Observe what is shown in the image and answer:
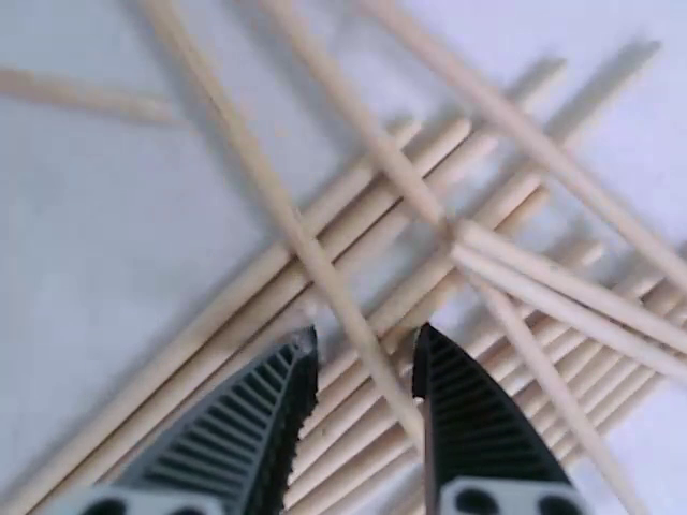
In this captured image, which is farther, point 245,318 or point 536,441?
point 245,318

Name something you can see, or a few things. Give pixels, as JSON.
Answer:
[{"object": "chopsticks", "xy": [505, 269]}]

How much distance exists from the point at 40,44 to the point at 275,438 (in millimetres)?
102

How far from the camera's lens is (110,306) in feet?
0.434

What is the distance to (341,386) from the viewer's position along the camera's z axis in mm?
146

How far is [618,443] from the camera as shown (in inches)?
6.35

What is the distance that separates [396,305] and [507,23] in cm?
7.8

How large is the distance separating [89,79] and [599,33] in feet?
0.407

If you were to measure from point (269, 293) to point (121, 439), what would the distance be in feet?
0.205

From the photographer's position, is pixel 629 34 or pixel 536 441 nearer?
pixel 536 441

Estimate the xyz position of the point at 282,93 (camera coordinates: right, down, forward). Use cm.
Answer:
(-1.2, -3.9, 12.0)

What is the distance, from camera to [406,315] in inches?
5.62

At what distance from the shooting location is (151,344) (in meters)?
0.136

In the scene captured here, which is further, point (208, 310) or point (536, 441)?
point (208, 310)

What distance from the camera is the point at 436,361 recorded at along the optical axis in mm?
113

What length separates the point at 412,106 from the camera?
0.125 meters

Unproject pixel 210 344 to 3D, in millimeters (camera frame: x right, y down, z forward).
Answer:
(-34, 26, 136)

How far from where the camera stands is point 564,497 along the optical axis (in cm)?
7.4
